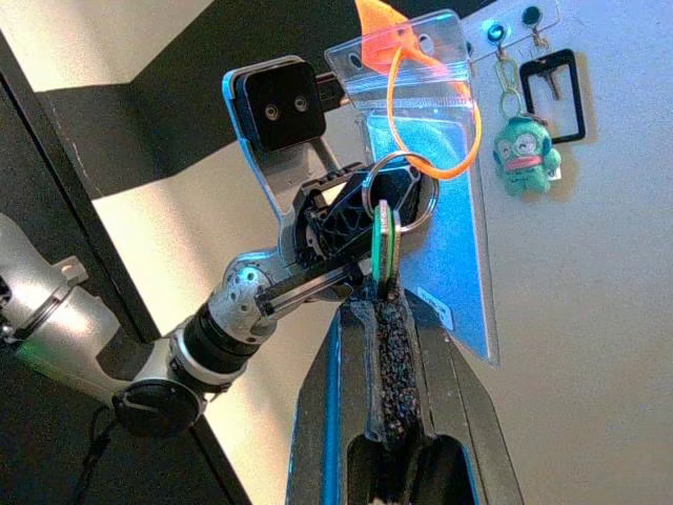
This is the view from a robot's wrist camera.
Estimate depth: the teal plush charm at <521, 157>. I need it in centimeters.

52.3 centimeters

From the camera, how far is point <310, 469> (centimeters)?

6.3 centimeters

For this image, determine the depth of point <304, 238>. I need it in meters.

0.205 meters

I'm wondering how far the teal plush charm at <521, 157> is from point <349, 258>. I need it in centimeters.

43.5 centimeters

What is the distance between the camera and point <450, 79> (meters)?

0.114 meters

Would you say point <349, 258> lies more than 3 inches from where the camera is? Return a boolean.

true

